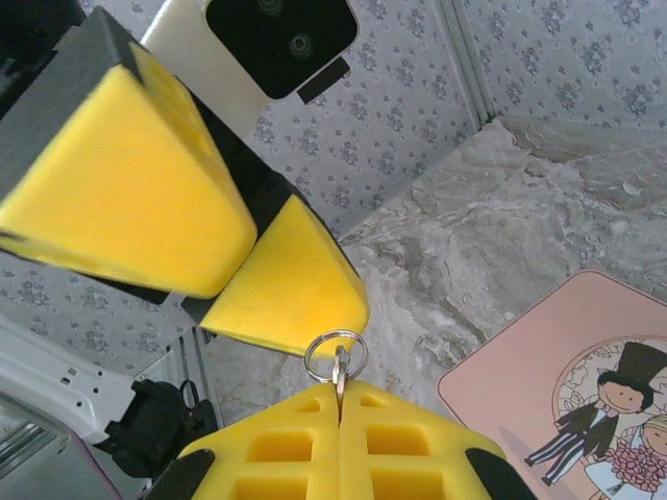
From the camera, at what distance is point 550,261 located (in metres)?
0.49

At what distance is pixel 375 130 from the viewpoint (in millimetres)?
796

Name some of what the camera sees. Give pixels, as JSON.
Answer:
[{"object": "key ring", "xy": [336, 357]}]

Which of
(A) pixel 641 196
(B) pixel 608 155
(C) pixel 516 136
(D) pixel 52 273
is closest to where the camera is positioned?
(A) pixel 641 196

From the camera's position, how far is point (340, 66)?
0.16 m

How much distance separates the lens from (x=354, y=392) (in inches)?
3.35

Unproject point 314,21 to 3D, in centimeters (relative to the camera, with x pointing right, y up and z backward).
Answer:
(-0.7, 8.0, -14.1)

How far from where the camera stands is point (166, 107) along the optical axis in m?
0.08

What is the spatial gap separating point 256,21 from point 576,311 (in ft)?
1.07

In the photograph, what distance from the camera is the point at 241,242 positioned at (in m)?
0.07

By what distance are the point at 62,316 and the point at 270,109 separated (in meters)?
0.50

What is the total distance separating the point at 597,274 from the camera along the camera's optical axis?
349 mm

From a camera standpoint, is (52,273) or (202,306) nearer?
(202,306)

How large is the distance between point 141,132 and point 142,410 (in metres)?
0.45

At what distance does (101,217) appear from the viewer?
6.7cm

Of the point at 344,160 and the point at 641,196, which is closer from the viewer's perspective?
the point at 641,196

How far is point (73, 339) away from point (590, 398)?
0.77 m

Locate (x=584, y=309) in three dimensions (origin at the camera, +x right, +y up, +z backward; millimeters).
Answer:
(205, -49, -331)
